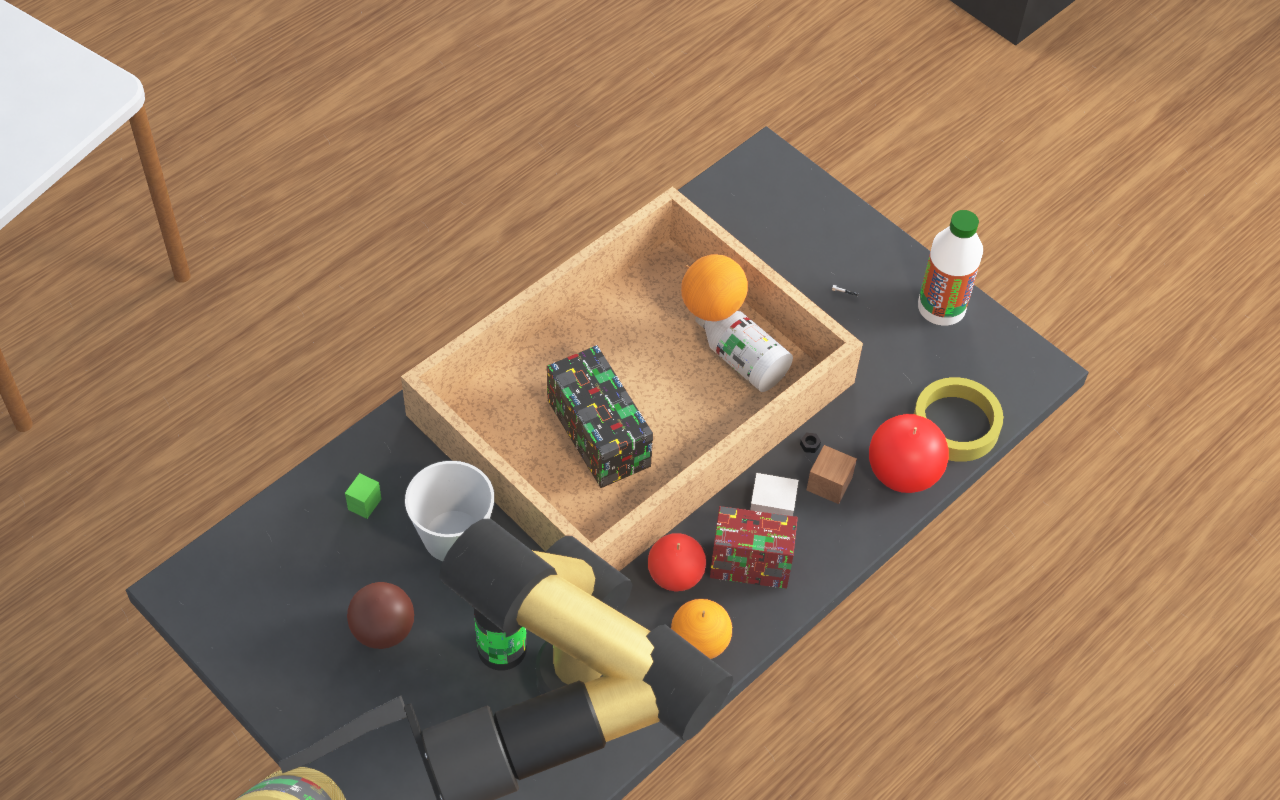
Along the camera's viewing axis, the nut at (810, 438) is 7 feet out.
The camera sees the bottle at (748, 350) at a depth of 7 feet.
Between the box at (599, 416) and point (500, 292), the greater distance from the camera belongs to point (500, 292).
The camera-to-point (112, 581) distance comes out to 9 feet.
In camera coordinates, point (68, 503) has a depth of 10 feet.
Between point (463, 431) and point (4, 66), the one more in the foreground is point (463, 431).
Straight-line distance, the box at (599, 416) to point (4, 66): 5 feet.
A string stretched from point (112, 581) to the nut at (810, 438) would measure 4 feet.
